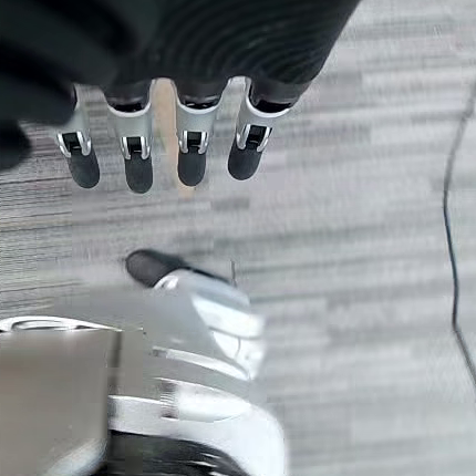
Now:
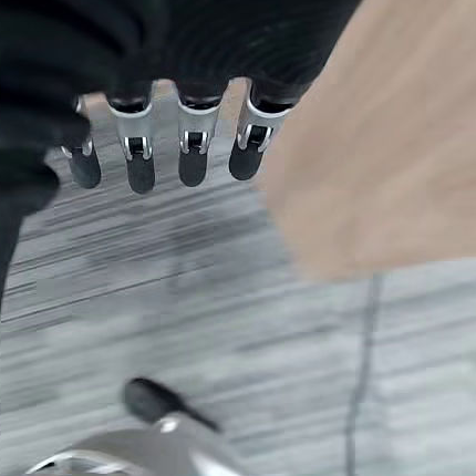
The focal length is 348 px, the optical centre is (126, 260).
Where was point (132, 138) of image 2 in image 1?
on the gripper
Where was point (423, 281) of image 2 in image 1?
[299, 205]
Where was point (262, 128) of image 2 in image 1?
on the gripper
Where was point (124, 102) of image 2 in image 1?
on the gripper
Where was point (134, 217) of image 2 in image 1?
hidden
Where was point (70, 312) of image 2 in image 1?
out of view
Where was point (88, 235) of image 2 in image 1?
out of view
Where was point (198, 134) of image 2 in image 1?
on the gripper
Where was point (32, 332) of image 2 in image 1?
out of view
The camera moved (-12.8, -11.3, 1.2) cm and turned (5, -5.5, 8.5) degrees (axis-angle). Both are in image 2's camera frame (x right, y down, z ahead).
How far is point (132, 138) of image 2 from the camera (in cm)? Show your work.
In image 1: it moves with the camera, so can't triangulate
Depth by eye ≈ 15.5 cm
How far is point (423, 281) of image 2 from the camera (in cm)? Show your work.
In image 1: (299, 205)
Lens distortion: small
With the camera's turn undone = (299, 205) rotated by (-5, 5.5, -8.5) degrees = (332, 205)
Parallax in x = 332 - 423 = -91 px
Pixels from centre = 332 - 126 = 206 px
Depth = (focal length * move right - pixels from centre * move ahead) / parallax = (348 * (-12.8) - 206 * 1.2) / (-91) = (-4454.4 - 247.2) / (-91) = -4701.6 / (-91) = 51.7 cm
